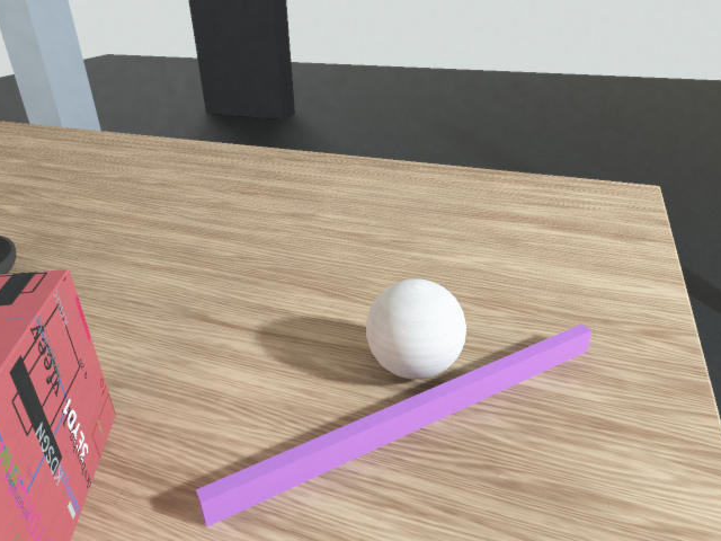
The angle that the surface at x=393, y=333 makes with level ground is 64°.
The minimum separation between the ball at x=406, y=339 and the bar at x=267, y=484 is 8 millimeters.
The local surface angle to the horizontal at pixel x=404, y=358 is 89°.
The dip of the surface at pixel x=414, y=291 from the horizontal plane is 9°.
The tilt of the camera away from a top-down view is 60°.
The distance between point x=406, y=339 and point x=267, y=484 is 102 millimeters.
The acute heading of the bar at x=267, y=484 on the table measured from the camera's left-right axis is 30°.
